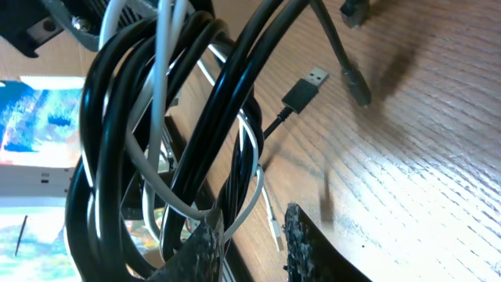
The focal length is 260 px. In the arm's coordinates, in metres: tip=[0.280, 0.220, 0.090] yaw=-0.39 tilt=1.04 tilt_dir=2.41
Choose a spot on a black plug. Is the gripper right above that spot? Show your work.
Black plug: at (354, 18)
Spot straight below the gripper: (397, 187)
Offset right in the picture ≈ -0.031 m
Offset up in the picture ≈ 0.101 m
Picture right, in the arm's axes = (cos(yaw), sin(yaw)) = (cos(-0.39), sin(-0.39)) = (0.925, -0.380)
Picture up, in the arm's axes = (-sin(yaw), cos(yaw)) = (0.380, 0.925)
Move = offset right × picture right + offset up × picture up = -0.031 × (0.925, -0.380) + 0.101 × (0.380, 0.925) = (0.010, 0.105) m
Target = tip + move = (0.280, 0.220) + (0.010, 0.105) = (0.290, 0.325) m
Length of the move = √(0.010² + 0.105²) = 0.105 m
Lined up (within 0.02 m)? 0.105 ≥ 0.02, so no
